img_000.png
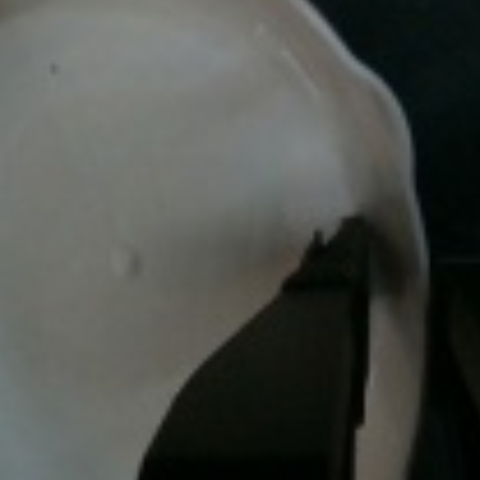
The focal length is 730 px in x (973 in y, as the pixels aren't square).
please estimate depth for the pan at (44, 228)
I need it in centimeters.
14.6

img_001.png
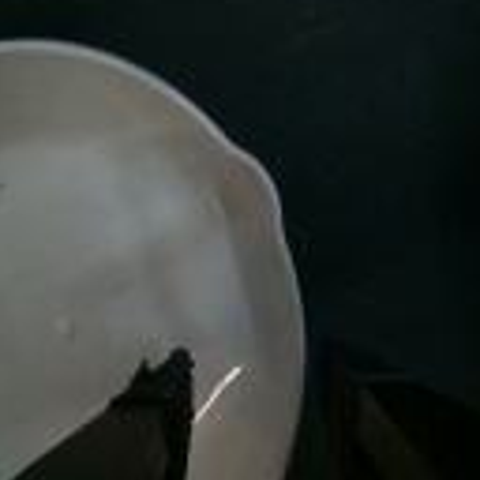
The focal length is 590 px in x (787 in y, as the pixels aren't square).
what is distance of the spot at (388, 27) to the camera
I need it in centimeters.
15.7

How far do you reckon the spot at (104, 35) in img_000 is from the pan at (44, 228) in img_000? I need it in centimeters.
3.2

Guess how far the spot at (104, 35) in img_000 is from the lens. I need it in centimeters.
13.2

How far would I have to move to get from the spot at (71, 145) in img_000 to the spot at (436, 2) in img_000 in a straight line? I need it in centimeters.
7.2

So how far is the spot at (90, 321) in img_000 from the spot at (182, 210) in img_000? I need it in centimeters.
2.6

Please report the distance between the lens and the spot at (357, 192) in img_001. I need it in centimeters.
16.2

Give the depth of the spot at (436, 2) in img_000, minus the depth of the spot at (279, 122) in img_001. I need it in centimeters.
-2.4

